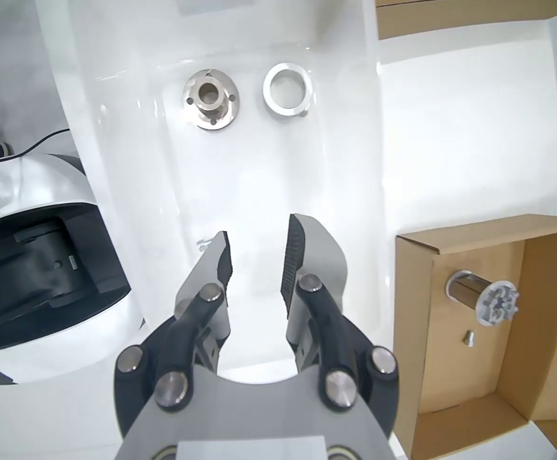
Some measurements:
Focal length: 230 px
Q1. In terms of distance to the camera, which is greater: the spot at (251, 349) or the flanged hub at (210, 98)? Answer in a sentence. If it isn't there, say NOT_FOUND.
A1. Of the pair the spot at (251, 349) and the flanged hub at (210, 98), the one farther out is the spot at (251, 349).

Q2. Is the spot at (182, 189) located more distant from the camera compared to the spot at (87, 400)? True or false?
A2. False

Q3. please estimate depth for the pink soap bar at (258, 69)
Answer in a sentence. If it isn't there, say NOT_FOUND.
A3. NOT_FOUND

